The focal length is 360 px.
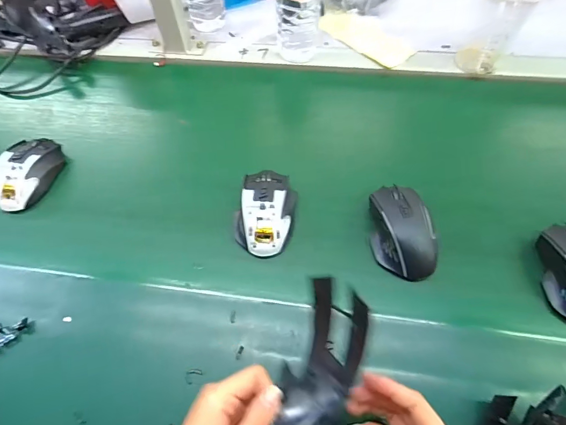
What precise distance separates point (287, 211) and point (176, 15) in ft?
1.268

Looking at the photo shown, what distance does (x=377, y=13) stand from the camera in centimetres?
66.9

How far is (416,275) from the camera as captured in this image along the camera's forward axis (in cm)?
42.3

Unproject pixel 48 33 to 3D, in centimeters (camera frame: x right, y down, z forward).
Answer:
(-40.6, -30.9, 61.0)

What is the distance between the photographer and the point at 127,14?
2.101 ft

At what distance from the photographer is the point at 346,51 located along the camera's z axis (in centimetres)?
62.5

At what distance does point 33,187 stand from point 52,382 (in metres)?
0.259

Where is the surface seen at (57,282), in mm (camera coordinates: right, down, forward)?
(-263, 81, 413)

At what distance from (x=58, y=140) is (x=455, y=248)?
0.596 metres

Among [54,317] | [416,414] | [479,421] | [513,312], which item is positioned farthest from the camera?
[513,312]

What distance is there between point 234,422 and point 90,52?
65.3cm

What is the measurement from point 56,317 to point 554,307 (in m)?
0.548

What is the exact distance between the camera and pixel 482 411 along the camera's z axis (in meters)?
0.342

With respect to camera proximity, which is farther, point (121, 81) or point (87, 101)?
point (121, 81)

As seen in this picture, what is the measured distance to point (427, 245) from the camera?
0.418m

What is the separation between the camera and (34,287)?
41.1 cm

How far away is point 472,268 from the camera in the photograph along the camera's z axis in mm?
482

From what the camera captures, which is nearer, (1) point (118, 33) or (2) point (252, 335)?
(2) point (252, 335)

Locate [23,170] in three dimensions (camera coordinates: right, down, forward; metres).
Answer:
(-0.351, -0.056, 0.475)

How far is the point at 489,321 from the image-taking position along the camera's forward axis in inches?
18.16

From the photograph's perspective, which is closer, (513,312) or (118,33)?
(513,312)

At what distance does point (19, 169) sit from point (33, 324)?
0.214 metres

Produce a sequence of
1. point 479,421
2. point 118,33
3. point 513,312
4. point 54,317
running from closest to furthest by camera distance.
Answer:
1. point 479,421
2. point 54,317
3. point 513,312
4. point 118,33
